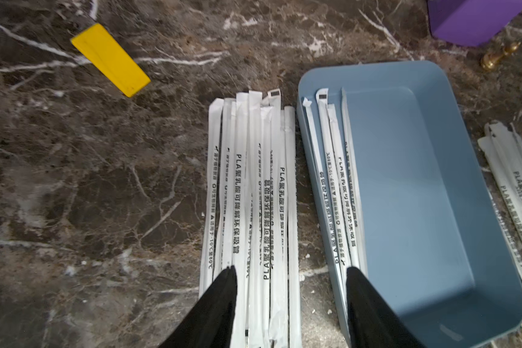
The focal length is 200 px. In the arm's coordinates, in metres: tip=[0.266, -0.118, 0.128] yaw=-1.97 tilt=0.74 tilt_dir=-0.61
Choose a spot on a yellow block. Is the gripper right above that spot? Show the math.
Yellow block: pixel (110, 59)
Spot straight below the gripper: (265, 244)
Error right in the picture ≈ -0.157 m
Error up in the picture ≈ 0.165 m
Picture right, in the arm's axes = (cos(yaw), sin(yaw)) = (cos(-1.97), sin(-1.97)) = (-0.389, -0.921)
Picture up, in the arm's axes = (-sin(yaw), cos(yaw)) = (0.921, -0.389)
Move = error right × picture right + error up × picture up = -0.157 × (-0.389, -0.921) + 0.165 × (0.921, -0.389) = (0.213, 0.080) m
Target = tip + move = (0.266, -0.118) + (0.213, 0.080) = (0.479, -0.038) m
Length of the move = √(0.213² + 0.080²) = 0.228 m
Lined up (within 0.02 m)? 0.228 ≥ 0.02, so no
